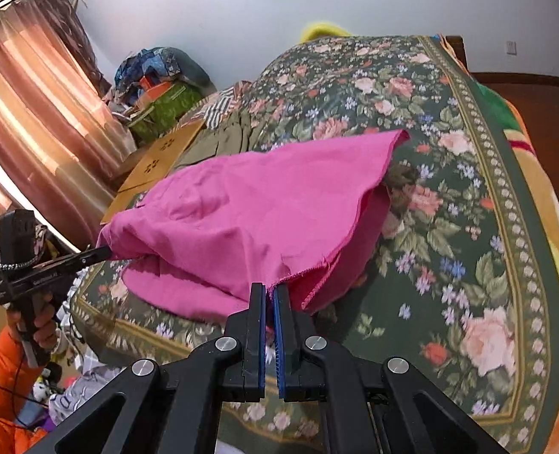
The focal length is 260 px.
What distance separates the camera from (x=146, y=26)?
1.33m

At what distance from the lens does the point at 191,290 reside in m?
0.20

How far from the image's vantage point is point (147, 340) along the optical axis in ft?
0.64

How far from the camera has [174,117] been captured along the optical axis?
5.127 feet

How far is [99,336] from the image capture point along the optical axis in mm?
311

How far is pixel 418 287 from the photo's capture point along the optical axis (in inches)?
7.04

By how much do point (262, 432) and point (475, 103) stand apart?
50.3cm

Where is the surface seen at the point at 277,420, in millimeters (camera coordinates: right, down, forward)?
(0, 115, 127)

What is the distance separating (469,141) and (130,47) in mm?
2284

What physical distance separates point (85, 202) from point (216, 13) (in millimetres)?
1502

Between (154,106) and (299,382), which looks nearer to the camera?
(299,382)

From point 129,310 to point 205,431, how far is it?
245mm

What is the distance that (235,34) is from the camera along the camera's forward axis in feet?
4.45

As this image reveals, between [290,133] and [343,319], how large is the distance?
0.37 meters

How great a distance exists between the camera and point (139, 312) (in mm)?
227

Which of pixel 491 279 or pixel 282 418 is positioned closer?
pixel 282 418

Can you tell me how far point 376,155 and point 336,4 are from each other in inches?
59.02

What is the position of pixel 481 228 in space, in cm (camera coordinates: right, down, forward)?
(20.5, 0.1, 21.0)

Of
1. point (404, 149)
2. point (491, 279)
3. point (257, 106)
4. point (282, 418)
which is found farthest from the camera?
point (257, 106)

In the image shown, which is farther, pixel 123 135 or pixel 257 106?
pixel 123 135

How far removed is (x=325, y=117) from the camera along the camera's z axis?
16.91 inches

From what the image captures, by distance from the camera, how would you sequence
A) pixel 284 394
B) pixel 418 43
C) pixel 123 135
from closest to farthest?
pixel 284 394 → pixel 418 43 → pixel 123 135

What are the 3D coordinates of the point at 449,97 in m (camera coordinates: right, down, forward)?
(0.291, -0.217, 0.339)
